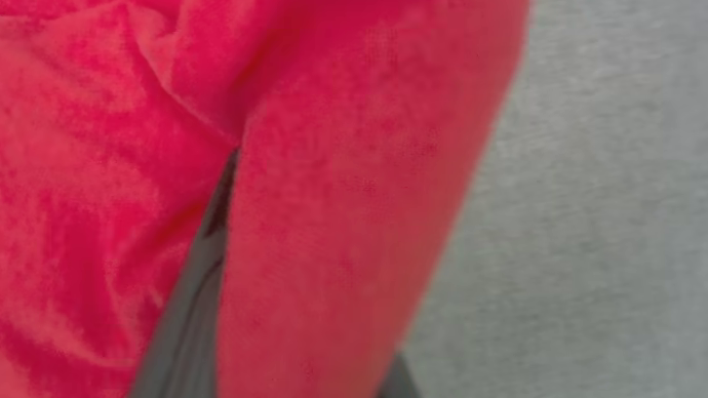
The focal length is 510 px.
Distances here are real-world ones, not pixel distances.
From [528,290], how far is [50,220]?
0.137 m

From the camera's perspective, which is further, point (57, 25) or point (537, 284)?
point (537, 284)

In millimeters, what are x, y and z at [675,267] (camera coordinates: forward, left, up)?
(169, -94, -19)

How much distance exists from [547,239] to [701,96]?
0.062m

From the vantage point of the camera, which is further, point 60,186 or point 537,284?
point 537,284

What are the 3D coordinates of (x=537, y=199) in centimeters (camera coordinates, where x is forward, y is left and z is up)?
(16.0, -5.3, 0.1)

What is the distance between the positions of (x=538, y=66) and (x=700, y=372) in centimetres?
10.5

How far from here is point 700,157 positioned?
0.540 ft

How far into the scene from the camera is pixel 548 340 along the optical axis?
0.166 m

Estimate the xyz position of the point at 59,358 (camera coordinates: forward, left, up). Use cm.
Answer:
(12.5, 7.6, -4.2)

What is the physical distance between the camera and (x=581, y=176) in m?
0.161

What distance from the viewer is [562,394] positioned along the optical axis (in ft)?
0.552

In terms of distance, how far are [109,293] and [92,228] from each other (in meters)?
0.018

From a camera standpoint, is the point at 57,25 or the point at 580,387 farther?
the point at 580,387

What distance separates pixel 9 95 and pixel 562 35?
0.161 metres

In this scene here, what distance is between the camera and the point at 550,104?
157mm

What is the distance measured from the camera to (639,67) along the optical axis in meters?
0.160

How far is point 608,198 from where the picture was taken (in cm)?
16.3

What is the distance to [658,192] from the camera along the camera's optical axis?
0.165 m

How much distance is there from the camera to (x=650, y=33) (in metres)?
0.160

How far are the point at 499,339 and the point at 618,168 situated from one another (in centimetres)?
6.1
